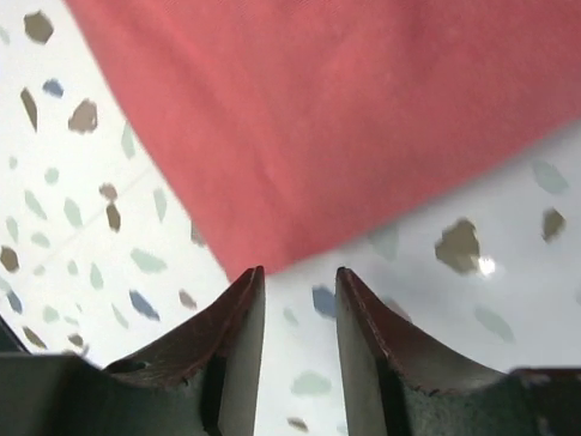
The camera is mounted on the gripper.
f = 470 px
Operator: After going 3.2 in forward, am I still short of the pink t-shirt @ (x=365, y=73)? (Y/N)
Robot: N
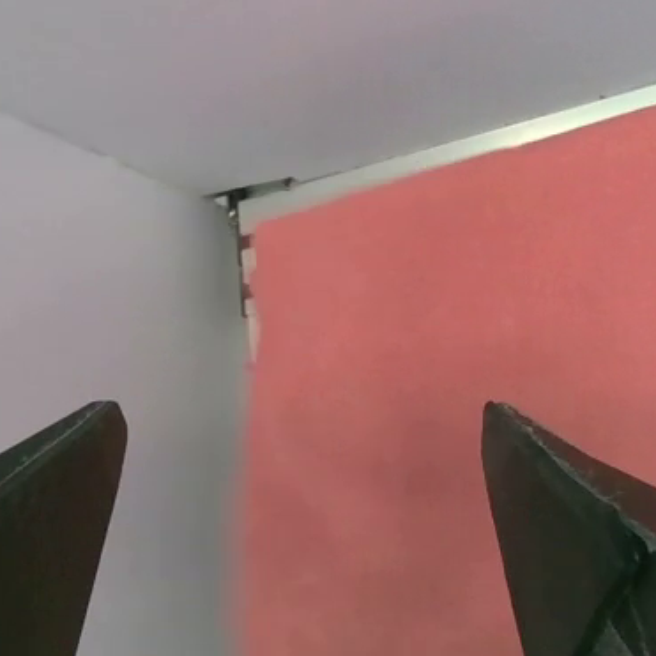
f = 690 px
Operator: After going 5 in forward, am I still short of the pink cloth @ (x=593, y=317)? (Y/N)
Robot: N
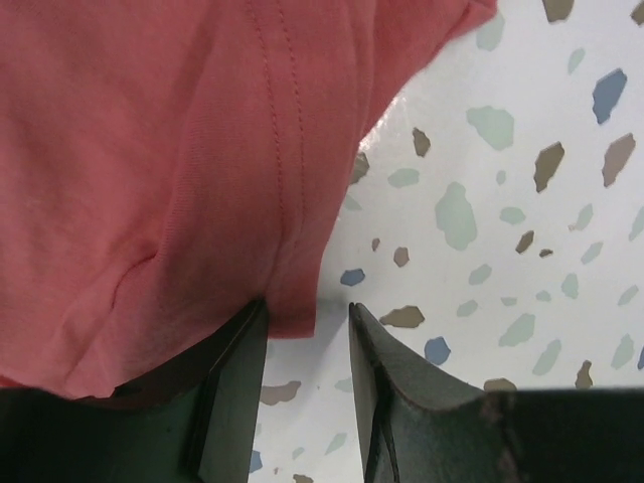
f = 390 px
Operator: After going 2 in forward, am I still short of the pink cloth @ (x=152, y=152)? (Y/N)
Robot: N
